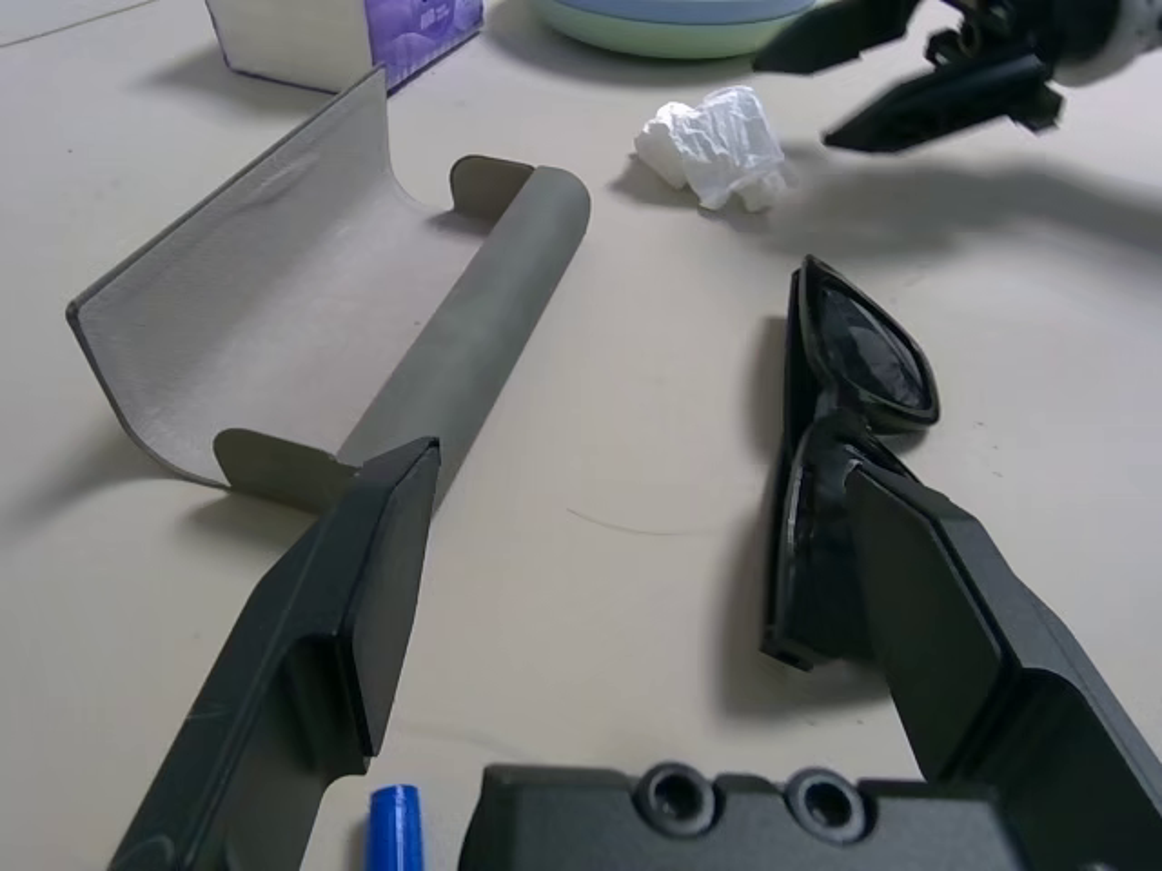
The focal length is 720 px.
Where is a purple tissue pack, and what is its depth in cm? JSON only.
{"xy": [309, 44], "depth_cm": 34.6}
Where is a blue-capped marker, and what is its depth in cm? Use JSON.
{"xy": [396, 830], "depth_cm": 13.7}
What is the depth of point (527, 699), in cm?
16.5
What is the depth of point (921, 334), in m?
0.26
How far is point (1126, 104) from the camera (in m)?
0.42
